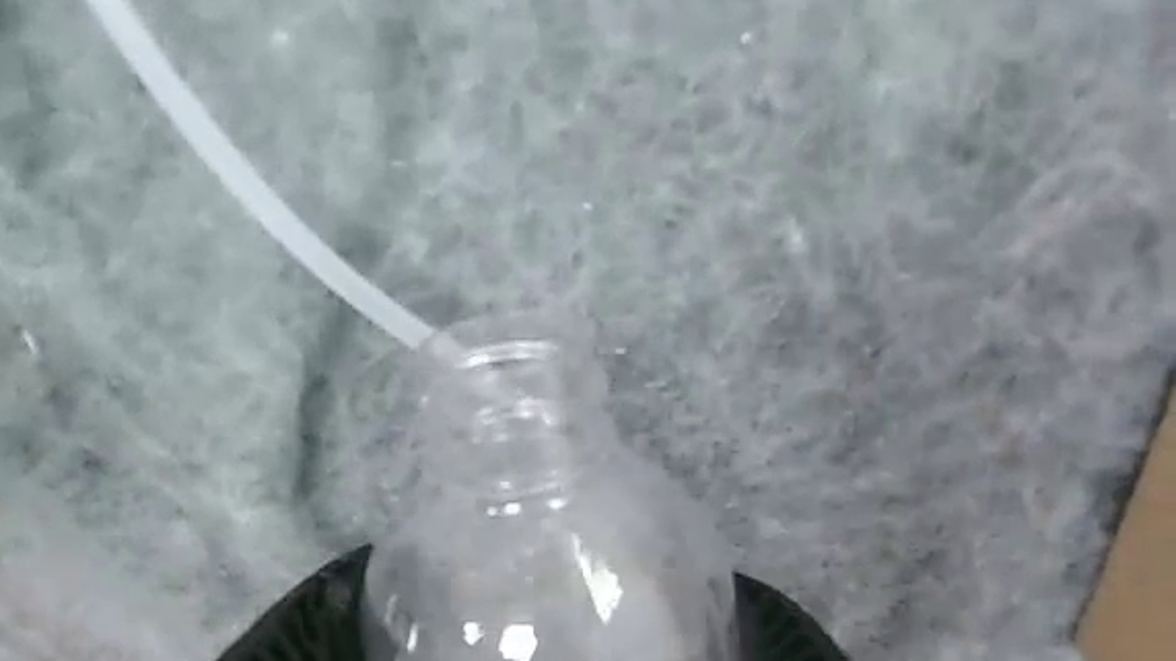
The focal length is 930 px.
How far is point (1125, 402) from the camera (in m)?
0.12
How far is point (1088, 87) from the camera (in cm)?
10.6
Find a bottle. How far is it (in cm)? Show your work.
Location: (546, 612)
Endpoints: (363, 622), (732, 622)
Span in the image = 732 - 363 = 369 px
Actual span: about 4.7 cm
Depth = focal length * actual span / span in the image = 930 * 4.7 / 369 = 11.8 cm
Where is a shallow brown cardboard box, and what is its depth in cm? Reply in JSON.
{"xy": [1127, 627], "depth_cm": 12.5}
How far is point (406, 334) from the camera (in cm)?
11.0
